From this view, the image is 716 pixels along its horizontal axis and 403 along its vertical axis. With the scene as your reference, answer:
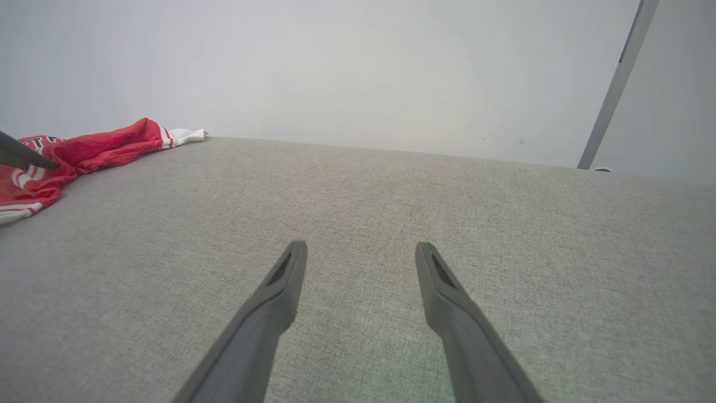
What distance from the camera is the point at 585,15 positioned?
0.377 metres

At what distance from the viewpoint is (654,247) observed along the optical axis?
0.187 metres

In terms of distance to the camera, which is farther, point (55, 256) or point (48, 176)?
point (48, 176)

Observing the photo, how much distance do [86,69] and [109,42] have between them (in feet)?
0.534

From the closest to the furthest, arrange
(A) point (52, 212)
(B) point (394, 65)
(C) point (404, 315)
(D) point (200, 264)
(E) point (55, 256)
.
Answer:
(C) point (404, 315) → (D) point (200, 264) → (E) point (55, 256) → (A) point (52, 212) → (B) point (394, 65)

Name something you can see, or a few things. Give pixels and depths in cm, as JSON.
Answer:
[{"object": "slanted grey bar", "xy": [616, 84], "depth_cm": 40.7}, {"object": "pale wall", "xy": [335, 66], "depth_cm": 53.7}]

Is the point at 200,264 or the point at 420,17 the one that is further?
the point at 420,17

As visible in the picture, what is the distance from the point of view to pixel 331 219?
0.759ft

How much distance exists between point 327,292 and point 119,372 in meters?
0.121

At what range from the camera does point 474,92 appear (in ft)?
1.577

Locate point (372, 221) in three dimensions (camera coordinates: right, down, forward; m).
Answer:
(0.013, 0.018, 0.225)

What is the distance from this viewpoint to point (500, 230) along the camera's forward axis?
20.9cm

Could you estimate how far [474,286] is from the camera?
0.168 metres

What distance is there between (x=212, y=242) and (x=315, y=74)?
1.453ft

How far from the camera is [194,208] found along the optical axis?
26.3 cm

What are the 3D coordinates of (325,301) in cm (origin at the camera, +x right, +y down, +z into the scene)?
(-1.9, 6.2, 16.8)

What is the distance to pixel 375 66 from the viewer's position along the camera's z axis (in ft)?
1.683
